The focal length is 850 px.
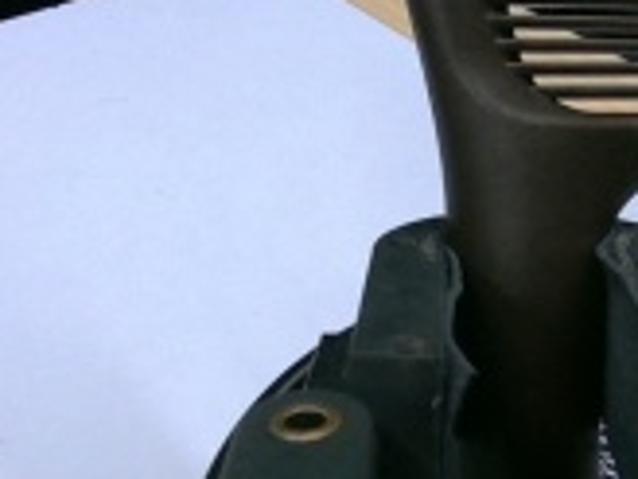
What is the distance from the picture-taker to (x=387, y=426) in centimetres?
7.7

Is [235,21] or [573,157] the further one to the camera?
[235,21]

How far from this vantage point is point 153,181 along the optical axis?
1.108ft

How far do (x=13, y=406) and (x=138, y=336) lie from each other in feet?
0.130

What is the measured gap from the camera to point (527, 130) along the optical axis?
0.294 feet

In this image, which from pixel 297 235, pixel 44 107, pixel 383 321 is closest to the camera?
pixel 383 321

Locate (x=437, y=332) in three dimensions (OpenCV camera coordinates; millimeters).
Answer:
(11, 9, 79)

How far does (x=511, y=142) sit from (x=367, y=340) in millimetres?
29

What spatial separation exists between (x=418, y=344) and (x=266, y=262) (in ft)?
0.726

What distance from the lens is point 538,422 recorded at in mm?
96

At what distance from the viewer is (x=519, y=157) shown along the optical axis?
90mm

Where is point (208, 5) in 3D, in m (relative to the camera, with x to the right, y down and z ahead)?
(-0.055, -0.121, 0.453)

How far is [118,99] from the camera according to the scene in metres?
0.387

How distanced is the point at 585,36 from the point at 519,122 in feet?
0.042

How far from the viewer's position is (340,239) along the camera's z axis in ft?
0.991

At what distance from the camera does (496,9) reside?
9.2 centimetres

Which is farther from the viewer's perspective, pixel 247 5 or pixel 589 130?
pixel 247 5

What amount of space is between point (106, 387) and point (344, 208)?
4.12 inches

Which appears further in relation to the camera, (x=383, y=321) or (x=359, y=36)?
(x=359, y=36)

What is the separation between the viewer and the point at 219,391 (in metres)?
0.255

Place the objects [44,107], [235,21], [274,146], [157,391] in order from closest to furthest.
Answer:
[157,391]
[274,146]
[44,107]
[235,21]

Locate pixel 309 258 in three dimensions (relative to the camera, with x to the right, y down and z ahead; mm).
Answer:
(-2, 7, 295)
